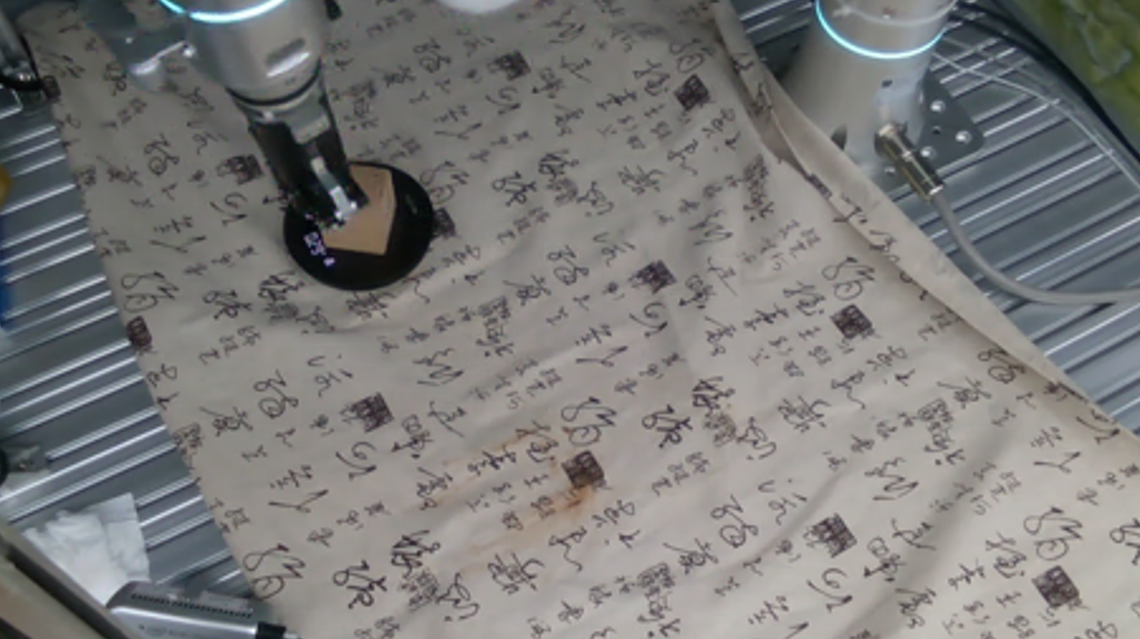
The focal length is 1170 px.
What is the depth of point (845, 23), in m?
1.067
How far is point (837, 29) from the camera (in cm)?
107.9
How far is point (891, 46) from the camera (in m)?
1.067
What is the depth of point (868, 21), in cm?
104.7
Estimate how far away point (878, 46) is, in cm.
106.8
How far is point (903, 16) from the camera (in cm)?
103.2
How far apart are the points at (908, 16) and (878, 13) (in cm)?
2.6
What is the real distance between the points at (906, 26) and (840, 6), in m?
0.062
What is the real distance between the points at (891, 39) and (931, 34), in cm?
4.2
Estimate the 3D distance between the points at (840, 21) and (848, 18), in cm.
1.1
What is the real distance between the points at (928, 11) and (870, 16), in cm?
5.0
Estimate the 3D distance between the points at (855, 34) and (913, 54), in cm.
6.1
